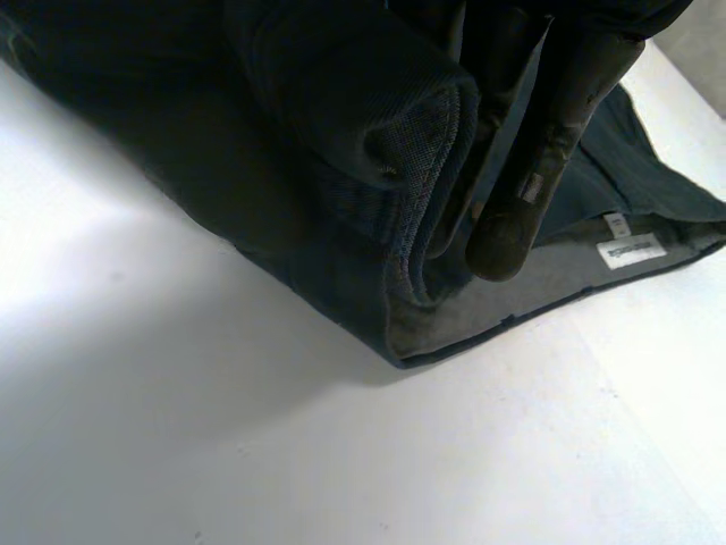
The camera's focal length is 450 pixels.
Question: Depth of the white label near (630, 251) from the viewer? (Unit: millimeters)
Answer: roughly 283 millimeters

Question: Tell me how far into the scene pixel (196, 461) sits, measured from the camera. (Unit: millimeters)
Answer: roughly 123 millimeters

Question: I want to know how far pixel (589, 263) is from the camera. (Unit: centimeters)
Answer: roughly 25.7 centimeters

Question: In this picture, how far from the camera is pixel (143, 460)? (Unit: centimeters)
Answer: roughly 11.8 centimeters

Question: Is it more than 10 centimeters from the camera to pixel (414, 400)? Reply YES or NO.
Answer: YES

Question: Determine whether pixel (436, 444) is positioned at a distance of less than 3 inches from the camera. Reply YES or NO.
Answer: NO

